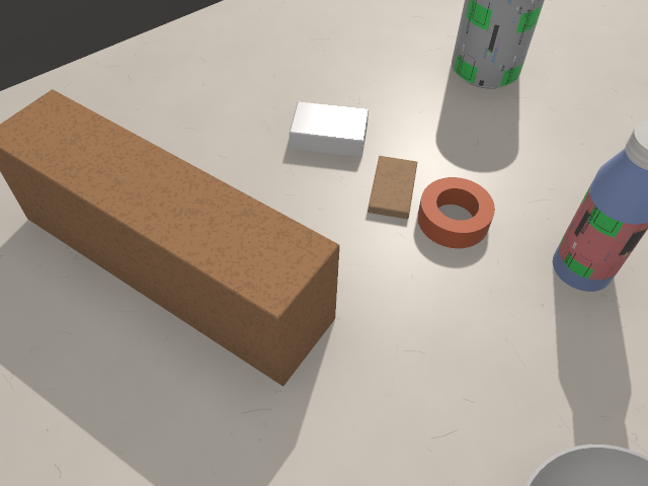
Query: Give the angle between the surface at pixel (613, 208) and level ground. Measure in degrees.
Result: 90
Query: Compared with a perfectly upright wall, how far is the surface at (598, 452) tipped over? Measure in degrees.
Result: 10
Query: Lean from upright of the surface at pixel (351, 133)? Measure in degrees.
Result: 89
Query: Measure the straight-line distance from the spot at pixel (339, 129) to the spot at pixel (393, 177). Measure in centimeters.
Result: 6
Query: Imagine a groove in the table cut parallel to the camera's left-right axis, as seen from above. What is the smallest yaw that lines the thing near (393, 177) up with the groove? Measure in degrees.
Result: 78
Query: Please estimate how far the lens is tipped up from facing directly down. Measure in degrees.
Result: 37
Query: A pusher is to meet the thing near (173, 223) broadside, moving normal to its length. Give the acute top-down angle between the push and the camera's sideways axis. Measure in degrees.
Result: 57
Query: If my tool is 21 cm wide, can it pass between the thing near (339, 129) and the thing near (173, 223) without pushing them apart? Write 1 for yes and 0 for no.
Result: 0
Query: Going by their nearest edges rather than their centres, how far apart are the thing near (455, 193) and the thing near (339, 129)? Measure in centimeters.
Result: 7
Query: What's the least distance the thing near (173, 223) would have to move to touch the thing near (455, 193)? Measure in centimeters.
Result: 10
